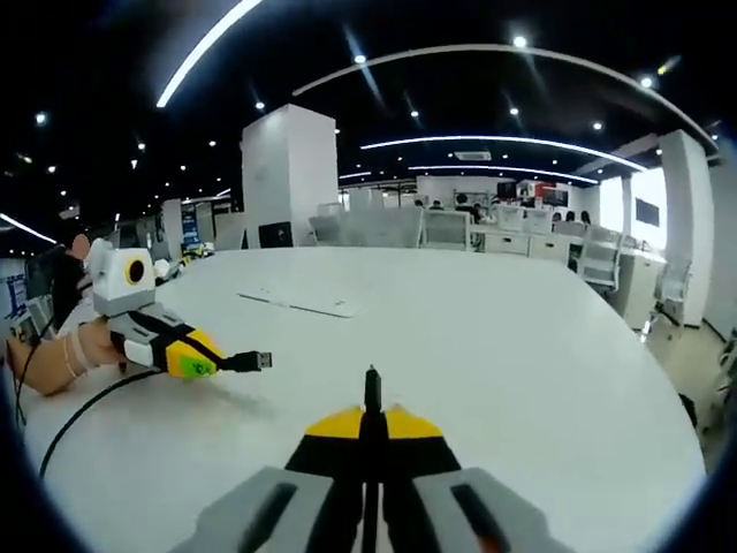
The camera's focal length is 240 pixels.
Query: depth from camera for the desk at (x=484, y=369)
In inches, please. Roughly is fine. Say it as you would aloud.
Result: eight inches
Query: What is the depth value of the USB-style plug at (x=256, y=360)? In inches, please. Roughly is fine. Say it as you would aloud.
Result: seven inches
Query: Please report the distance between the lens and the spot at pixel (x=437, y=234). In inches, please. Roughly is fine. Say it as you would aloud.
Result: eighty-one inches
